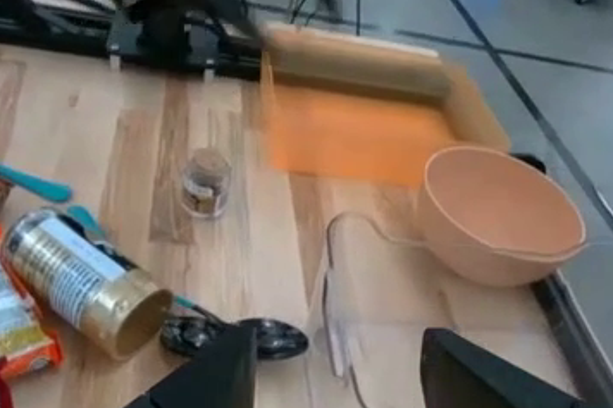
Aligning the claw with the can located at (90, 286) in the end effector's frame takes 139 mm to the left and 91 mm down.
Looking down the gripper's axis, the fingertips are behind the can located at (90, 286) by 235 mm.
